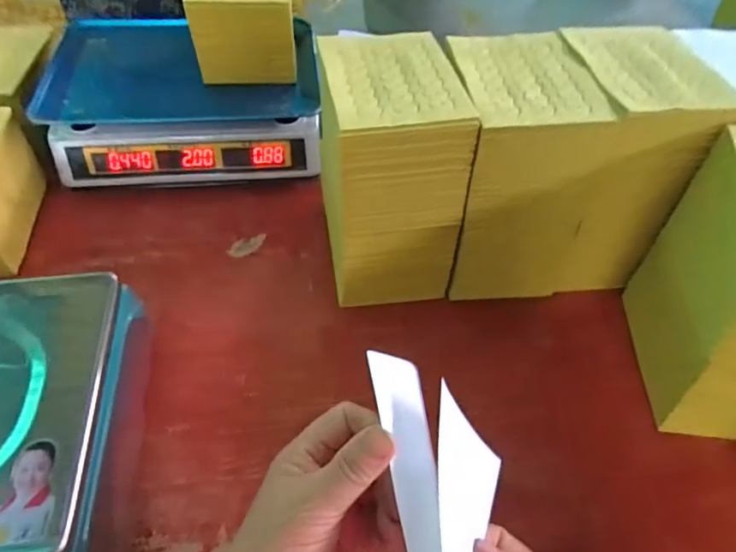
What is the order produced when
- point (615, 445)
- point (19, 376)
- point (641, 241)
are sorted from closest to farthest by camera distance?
point (19, 376), point (615, 445), point (641, 241)

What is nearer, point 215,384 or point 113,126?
point 215,384

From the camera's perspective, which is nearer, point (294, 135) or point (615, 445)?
point (615, 445)

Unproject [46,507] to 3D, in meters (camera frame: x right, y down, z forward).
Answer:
(-0.207, 0.149, 0.333)

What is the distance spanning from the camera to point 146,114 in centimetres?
61.6

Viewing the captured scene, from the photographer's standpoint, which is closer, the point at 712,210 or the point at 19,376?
the point at 19,376

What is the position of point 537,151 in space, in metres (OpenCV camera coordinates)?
(0.147, -0.108, 0.451)

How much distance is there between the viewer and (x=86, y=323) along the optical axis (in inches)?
16.43

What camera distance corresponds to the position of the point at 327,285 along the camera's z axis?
58.3 centimetres

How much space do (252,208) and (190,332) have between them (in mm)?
198

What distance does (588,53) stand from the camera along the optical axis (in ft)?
1.649

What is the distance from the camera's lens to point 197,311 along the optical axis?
0.545 m

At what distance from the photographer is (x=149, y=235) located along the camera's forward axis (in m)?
0.626

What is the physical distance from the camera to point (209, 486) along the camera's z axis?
1.455ft

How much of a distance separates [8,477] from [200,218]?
367 mm

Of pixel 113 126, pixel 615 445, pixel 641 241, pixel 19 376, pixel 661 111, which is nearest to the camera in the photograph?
pixel 19 376

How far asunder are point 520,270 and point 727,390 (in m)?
0.213

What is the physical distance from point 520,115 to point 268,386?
1.103ft

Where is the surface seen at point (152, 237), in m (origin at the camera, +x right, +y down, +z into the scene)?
(-0.260, -0.046, 0.625)

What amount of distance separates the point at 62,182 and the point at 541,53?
569 mm

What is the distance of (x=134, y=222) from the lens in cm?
63.6

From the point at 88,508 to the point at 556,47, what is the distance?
0.562 metres

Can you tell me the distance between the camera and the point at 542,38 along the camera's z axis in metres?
0.526
